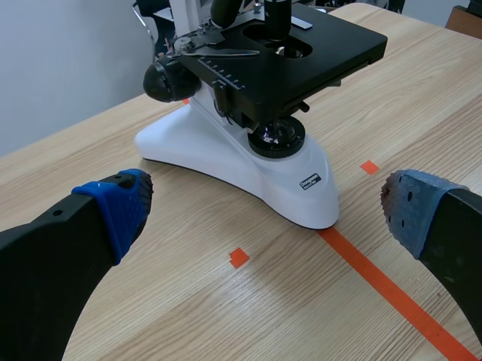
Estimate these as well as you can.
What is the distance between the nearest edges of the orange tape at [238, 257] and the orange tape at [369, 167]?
8 inches

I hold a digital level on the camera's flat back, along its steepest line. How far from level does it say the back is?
40 deg

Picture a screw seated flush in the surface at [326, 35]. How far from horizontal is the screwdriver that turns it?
89 deg

